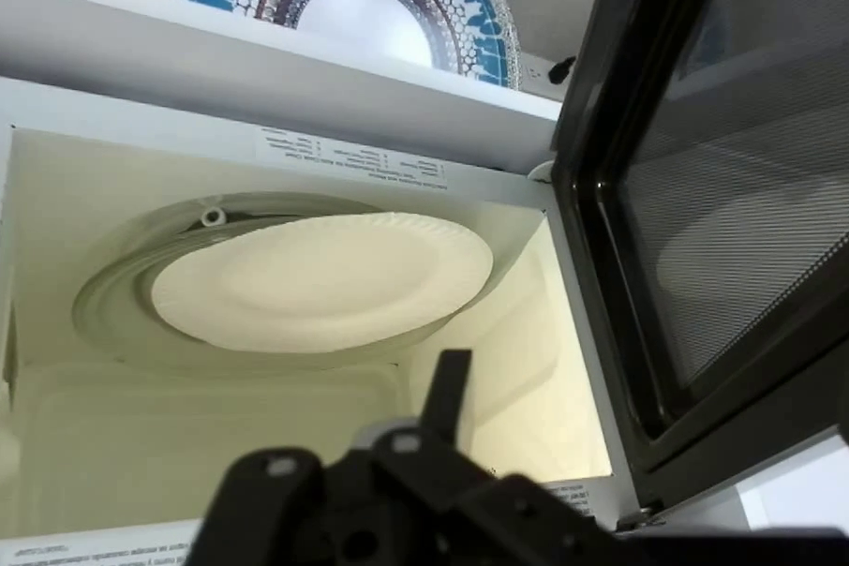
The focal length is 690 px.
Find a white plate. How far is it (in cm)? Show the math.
Position in the image: (326, 282)
Edges: (152, 304), (492, 266)
Size in the image = √((492 − 152)² + (304 − 266)²) = 342 px
True size ≈ 22.9 cm
Distance = focal length × true size ÷ size in the image = 690 × 22.9 ÷ 342 = 46.2 cm
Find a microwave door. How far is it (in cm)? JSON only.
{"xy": [821, 151], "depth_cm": 27.3}
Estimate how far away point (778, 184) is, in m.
0.300
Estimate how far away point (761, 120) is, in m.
0.306
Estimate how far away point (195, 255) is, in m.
0.420
